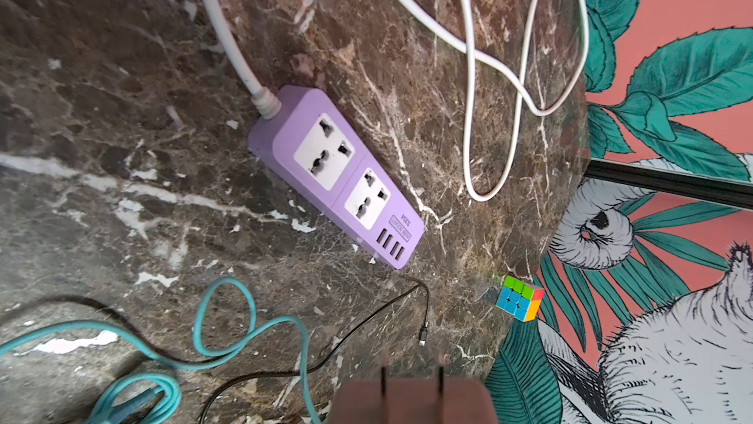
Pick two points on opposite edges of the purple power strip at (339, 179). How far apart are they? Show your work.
Real span ≈ 5.2 cm
Edge pixels: (317, 206), (367, 148)
Span in pixels = √((367 − 317)² + (206 − 148)²) = 77 px
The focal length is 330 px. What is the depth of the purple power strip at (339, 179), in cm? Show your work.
Distance from the camera = focal length × real span ÷ span in pixels = 330 × 5.2 ÷ 77 = 22.3 cm
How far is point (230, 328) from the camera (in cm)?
23.0
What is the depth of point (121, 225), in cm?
16.9
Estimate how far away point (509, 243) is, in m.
0.552
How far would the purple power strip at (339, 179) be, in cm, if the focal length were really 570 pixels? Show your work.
Distance from the camera = focal length × real span ÷ span in pixels = 570 × 5.2 ÷ 77 = 38.5 cm
